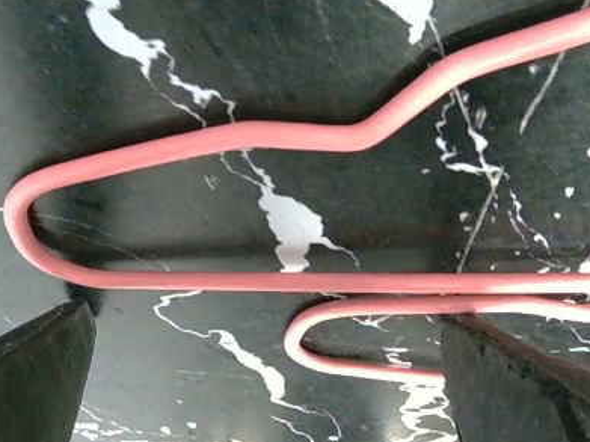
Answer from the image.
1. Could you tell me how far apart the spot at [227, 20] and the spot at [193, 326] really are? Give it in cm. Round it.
9 centimeters
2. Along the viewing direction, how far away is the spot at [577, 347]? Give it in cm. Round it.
16 centimeters
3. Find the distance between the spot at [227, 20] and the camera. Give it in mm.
84 millimeters
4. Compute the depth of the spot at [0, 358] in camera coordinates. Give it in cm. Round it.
10 centimeters
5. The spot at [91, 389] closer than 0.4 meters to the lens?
Yep
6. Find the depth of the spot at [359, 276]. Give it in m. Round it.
0.13 meters
